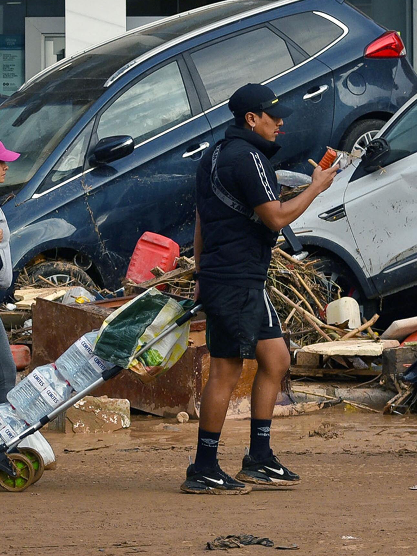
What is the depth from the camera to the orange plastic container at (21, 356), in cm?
1653.1
